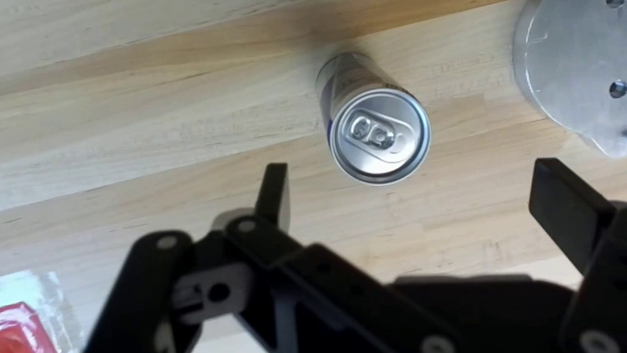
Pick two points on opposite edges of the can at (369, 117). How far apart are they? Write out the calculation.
Physical size ~ 4.8 cm
Endpoints: (334, 159), (397, 85)
Size in pixels = sqrt((397 - 334)**2 + (159 - 85)**2) = 97 px
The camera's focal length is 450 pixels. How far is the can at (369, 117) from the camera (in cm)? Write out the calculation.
Distance from the camera = focal length * physical size / size in pixels = 450 * 4.8 / 97 = 22.3 cm
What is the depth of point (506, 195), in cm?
38.5
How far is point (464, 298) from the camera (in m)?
0.092
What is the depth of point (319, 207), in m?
0.376
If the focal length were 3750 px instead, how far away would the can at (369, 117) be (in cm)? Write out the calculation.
Distance from the camera = focal length * physical size / size in pixels = 3750 * 4.8 / 97 = 185.6 cm
